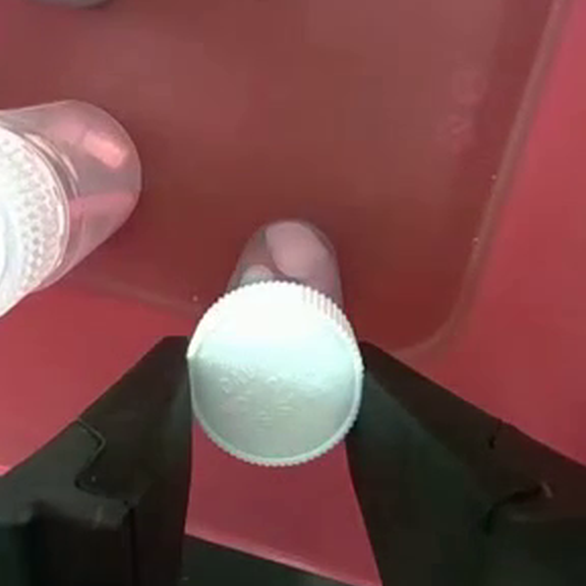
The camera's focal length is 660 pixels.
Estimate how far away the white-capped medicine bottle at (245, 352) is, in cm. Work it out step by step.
Actual size ≈ 2.4 cm
Edge pixels: (188, 367), (350, 327)
Size in the image = √((350 - 188)² + (367 - 327)²) = 167 px
Depth = focal length · actual size / size in the image = 660 · 2.4 / 167 = 9.5 cm
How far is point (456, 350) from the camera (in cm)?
15.7
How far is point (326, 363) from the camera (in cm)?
9.4
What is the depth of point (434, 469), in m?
0.07
